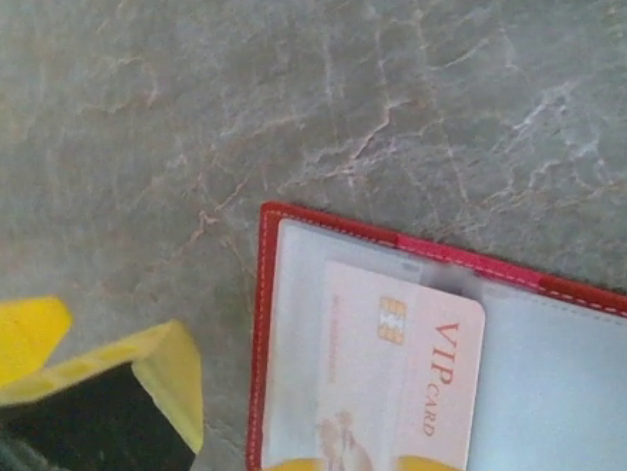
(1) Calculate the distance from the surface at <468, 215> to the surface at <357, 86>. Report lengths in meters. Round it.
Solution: The distance is about 0.05 m.
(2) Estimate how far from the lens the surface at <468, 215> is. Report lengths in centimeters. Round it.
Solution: 14 cm.
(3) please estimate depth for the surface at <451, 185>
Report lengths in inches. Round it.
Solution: Around 5 in.
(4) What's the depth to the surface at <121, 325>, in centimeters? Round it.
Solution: It's 31 cm away.
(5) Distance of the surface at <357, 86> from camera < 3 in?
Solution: nope
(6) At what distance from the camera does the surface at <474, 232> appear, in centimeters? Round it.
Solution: Roughly 13 cm.
